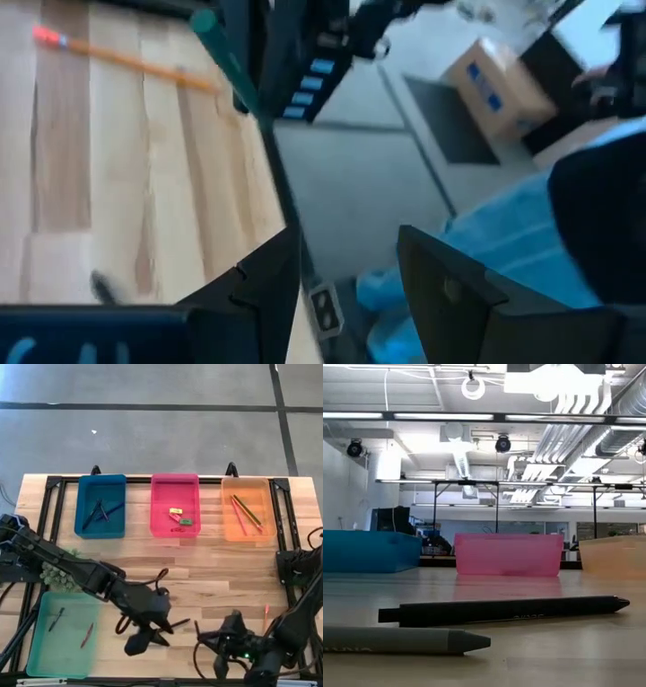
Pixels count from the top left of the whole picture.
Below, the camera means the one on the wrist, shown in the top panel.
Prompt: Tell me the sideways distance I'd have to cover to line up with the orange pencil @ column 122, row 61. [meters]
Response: Seen from the wrist camera, the orange pencil @ column 122, row 61 is offset from the fingertips by 0.253 m to the left.

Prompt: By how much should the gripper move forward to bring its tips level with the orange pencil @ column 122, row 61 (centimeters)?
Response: The remaining forward travel before the fingers are even with the orange pencil @ column 122, row 61 is 31.6 cm.

